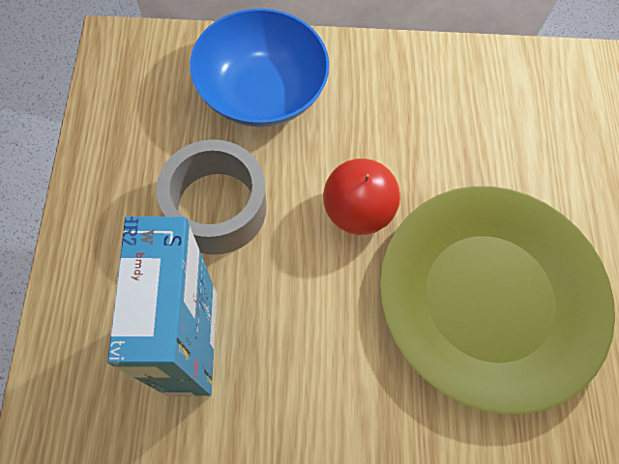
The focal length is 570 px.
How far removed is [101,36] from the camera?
25.34 inches

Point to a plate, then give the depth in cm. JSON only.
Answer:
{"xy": [497, 300], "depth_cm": 54.4}

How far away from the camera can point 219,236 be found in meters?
0.510

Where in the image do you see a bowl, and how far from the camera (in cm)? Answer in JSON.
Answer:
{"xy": [259, 67], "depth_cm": 63.2}

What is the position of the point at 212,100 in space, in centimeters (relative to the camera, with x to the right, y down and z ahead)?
(-10.1, -13.7, 59.3)

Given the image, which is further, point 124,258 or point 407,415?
point 407,415

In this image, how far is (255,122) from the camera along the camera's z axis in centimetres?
55.7

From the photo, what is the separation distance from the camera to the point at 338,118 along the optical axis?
61.7 centimetres

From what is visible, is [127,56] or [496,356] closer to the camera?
[496,356]

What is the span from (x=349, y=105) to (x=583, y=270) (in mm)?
290

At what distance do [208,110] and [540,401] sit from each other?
0.431 meters

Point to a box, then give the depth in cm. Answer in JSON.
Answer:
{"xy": [163, 308], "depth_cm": 34.4}

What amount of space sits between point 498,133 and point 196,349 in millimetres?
400

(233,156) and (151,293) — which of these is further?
(233,156)

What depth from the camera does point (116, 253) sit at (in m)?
0.549

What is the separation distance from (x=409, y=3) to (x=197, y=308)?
67.1cm

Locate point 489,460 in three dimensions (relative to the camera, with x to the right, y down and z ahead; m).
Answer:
(0.156, 0.198, 0.494)

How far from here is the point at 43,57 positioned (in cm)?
140.9

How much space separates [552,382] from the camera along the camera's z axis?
505mm

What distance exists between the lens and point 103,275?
0.540 meters
